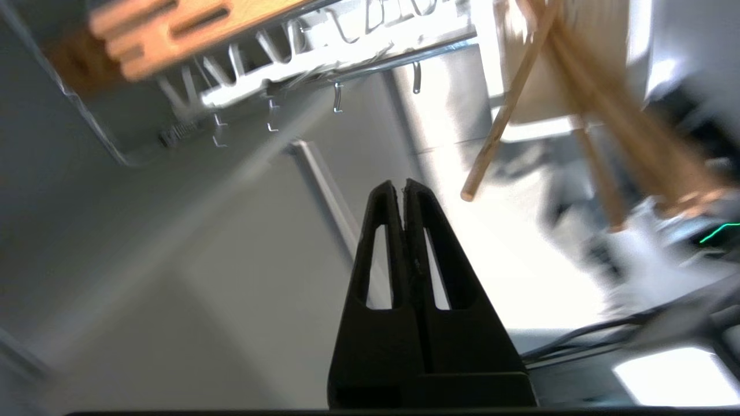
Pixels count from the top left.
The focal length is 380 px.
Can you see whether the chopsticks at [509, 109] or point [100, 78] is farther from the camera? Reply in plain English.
Of the pair the chopsticks at [509, 109] and point [100, 78], the one farther out is point [100, 78].
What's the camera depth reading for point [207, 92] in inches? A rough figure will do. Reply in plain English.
The distance from the camera to point [207, 92] is 15 inches.
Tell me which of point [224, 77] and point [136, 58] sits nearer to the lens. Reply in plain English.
Comparing point [224, 77] with point [136, 58], the nearer to the camera is point [136, 58].
